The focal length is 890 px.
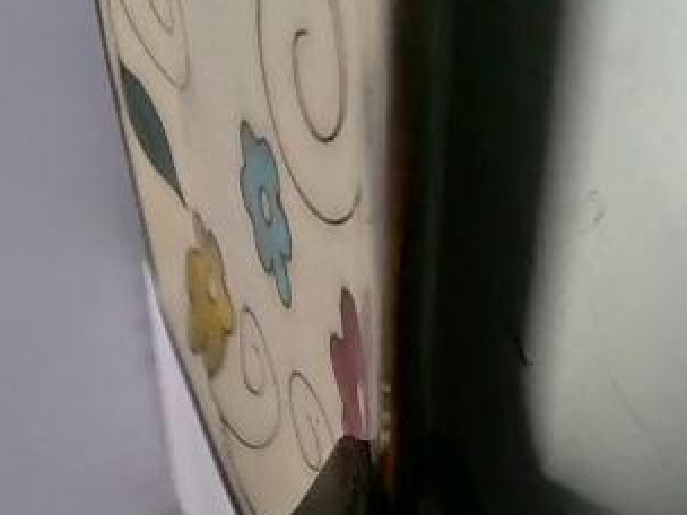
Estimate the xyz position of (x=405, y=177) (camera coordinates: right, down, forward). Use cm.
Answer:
(0.8, -1.0, 11.0)

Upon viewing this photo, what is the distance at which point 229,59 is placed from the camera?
0.569 ft

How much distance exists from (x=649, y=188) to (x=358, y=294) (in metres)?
0.062

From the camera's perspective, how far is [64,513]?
60.6 cm

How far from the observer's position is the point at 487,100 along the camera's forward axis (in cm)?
10.5

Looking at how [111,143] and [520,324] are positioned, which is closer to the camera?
[520,324]

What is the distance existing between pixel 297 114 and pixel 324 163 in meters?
0.011

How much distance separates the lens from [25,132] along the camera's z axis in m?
0.410

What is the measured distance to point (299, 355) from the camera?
175 mm

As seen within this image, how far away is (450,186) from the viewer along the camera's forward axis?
11.7 centimetres

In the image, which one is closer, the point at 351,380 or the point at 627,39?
the point at 627,39

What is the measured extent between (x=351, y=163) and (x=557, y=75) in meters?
0.042

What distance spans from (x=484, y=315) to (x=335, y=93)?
0.037m

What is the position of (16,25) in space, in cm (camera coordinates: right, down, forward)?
(-12.7, -9.0, 37.8)

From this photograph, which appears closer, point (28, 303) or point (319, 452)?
point (319, 452)

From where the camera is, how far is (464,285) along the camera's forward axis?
4.69 inches

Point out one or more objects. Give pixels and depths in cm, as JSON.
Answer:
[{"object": "plate", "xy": [267, 102], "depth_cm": 15.7}]

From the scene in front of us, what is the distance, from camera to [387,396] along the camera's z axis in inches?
4.78
